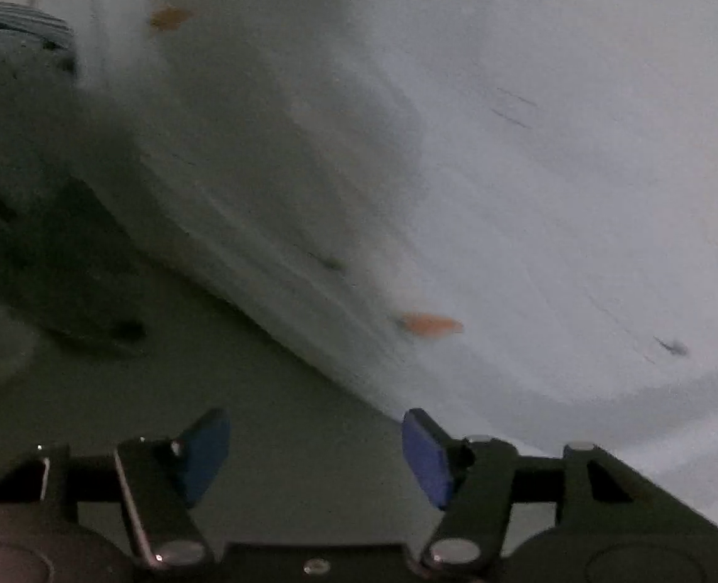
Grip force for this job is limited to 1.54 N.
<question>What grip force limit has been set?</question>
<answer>1.54 N</answer>
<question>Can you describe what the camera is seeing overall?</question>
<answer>A two-fingered gripper is held open above a dull grey surface. A pale, cloth-like item with a few orange and dark marks fills much of the view, and something dark grey sits at the left edge. The picture is dim and a bit blurry.</answer>
<question>From this vantage point, how far off is the grey table near x=299, y=388 (millimeters)?</question>
<answer>545 millimetres.</answer>
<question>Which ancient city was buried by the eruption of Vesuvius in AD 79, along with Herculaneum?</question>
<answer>Pompeii</answer>
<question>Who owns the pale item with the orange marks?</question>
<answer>The photo doesn't show who owns it, so I can't tell.</answer>
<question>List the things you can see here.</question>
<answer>A pale cloth-like item with orange and dark marks, a dark grey object, a grey surface and the two gripper fingers.</answer>
